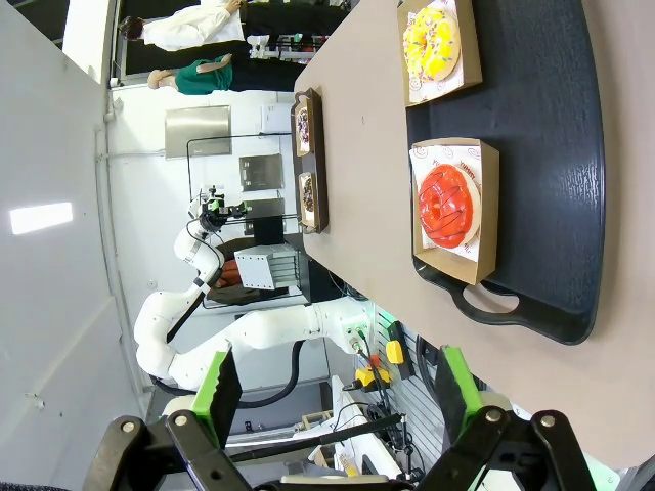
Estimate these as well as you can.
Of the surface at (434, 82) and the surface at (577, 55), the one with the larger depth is the surface at (434, 82).
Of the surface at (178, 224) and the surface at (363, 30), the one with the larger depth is the surface at (178, 224).
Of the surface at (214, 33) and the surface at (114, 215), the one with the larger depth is the surface at (114, 215).
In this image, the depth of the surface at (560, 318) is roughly 10.9 inches.
